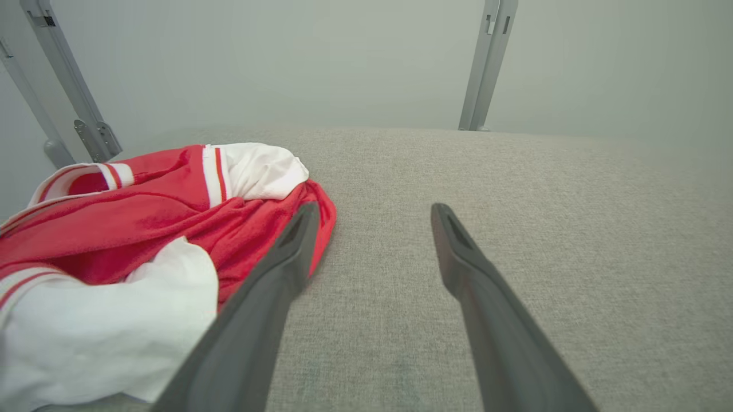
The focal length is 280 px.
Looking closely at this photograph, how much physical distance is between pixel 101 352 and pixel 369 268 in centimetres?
14.8

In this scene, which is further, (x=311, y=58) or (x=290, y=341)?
(x=311, y=58)

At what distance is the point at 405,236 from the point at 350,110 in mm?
564

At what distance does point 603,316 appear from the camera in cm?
17.4

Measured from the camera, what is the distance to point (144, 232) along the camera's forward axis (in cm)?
16.0

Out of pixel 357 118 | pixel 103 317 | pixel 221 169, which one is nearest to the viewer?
pixel 103 317

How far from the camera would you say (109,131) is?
0.753 m

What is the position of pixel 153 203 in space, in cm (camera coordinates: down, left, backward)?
(0.6, 13.4, -17.2)

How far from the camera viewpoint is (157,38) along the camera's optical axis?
62.4 centimetres

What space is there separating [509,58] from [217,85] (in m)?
0.712

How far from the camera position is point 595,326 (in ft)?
0.555

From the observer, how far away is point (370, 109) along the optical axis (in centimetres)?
72.1

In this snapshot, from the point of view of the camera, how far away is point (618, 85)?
67.7cm

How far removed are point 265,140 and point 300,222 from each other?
1.013 feet

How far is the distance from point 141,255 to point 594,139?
55.6cm

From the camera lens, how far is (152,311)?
12.4 centimetres

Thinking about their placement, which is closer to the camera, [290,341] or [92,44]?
[290,341]

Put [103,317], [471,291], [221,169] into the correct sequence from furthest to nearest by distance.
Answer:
[221,169]
[103,317]
[471,291]

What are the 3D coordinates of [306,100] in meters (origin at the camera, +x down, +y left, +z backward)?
(-0.242, 0.153, -0.711)

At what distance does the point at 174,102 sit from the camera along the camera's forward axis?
2.345 ft

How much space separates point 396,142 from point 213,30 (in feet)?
1.798

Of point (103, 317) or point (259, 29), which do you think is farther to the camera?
point (259, 29)

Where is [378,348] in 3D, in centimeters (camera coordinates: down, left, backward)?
(8.9, -0.7, -16.0)
